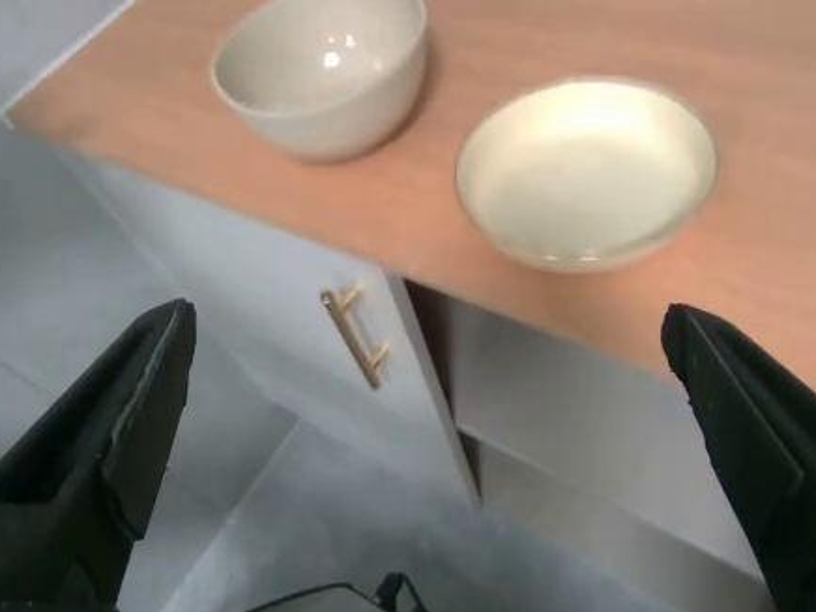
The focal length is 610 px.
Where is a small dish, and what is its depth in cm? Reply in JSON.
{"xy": [588, 161], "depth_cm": 37.3}
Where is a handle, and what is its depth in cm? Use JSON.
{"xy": [339, 306], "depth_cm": 48.0}
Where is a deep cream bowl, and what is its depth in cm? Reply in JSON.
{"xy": [319, 62], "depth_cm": 46.3}
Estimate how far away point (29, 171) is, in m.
0.618
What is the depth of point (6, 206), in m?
0.615
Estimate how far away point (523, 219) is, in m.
0.356
